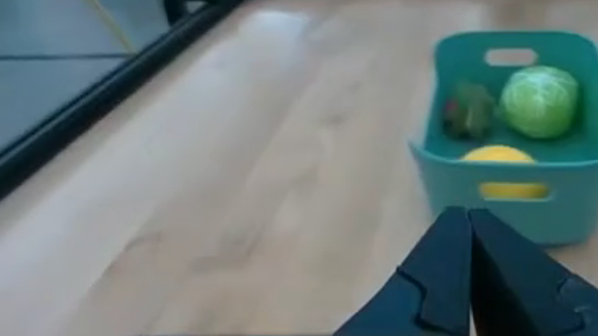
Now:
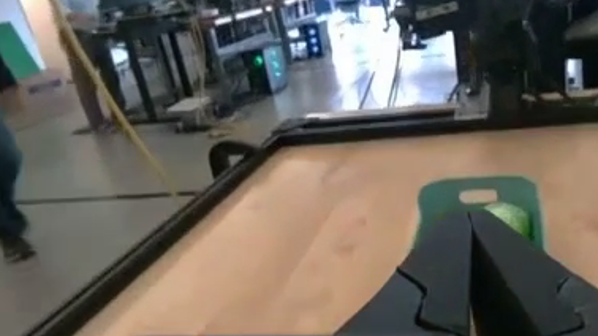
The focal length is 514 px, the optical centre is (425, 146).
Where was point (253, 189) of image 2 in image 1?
[218, 43]
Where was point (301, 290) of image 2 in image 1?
[280, 168]
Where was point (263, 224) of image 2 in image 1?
[230, 84]
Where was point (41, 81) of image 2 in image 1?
out of view
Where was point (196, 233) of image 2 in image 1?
[147, 93]
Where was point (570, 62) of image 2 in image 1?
out of view
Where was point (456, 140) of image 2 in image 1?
out of view
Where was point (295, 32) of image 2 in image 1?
out of view
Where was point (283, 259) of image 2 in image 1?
[257, 128]
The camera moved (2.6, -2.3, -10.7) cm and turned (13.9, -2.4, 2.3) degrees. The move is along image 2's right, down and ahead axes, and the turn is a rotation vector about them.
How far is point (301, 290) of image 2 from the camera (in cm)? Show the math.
Same point in image 1: (280, 168)
Lens distortion: small
Without the rotation = (280, 168) rotated by (-13.9, 2.4, -2.3) degrees = (301, 301)
Parallax in y = 301 - 290 = 11 px
Pixels from centre = 301 - 146 = 155 px
Depth = (focal length * move down - pixels from centre * move ahead) / parallax = (514 * (-2.3) - 155 * (-10.7)) / 11 = (-1182.2 - (-1658.5)) / 11 = 476.3 / 11 = 43.3 cm
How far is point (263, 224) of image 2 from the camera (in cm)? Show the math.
Same point in image 1: (230, 84)
Lens distortion: small
Without the rotation = (230, 84) rotated by (-13.9, 2.4, -2.3) degrees = (254, 217)
Parallax in x = 254 - 263 = -9 px, too small to triangulate
Depth ~ 56.3 cm
